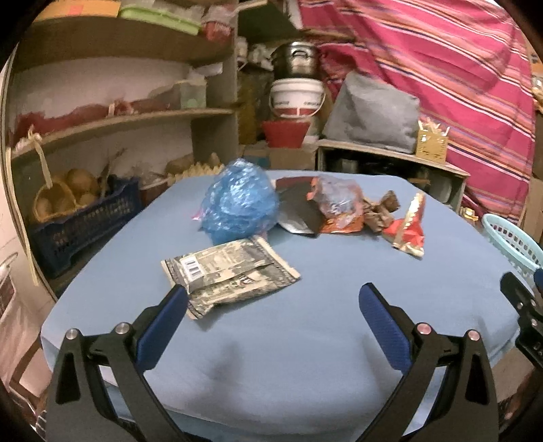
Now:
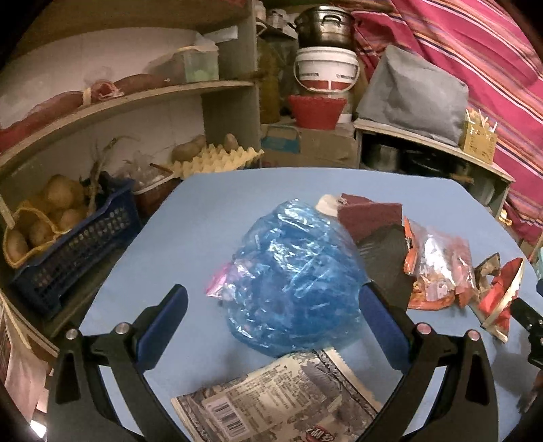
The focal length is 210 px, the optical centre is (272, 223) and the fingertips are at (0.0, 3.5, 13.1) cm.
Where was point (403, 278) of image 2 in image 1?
[315, 213]
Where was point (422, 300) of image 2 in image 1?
[333, 228]
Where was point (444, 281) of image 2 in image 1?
[350, 215]
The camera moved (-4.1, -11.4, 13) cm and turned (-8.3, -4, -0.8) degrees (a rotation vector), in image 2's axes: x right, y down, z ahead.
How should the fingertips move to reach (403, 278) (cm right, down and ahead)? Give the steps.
Same point in image 1: (315, 213)
Lens distortion: too large to triangulate
Depth ~ 15.0 cm
Right of the camera ~ 11.3 cm
Down from the camera ~ 4.7 cm
From the fingertips = (right, down, depth) - fingertips = (11.3, 4.7, 15.0) - (0.0, 3.5, 13.1) = (11.3, 1.2, 1.9) cm
Would closing now pinch that exact spot? no
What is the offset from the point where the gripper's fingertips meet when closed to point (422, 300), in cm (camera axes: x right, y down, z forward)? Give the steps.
Same point in image 1: (333, 228)
Lens distortion: too large to triangulate
Depth ~ 16.4 cm
Right of the camera ~ 15.4 cm
Down from the camera ~ 7.9 cm
From the fingertips = (right, down, depth) - fingertips = (15.4, 7.9, 16.4) - (0.0, 3.5, 13.1) = (15.4, 4.4, 3.3) cm
Would closing now pinch that exact spot? no
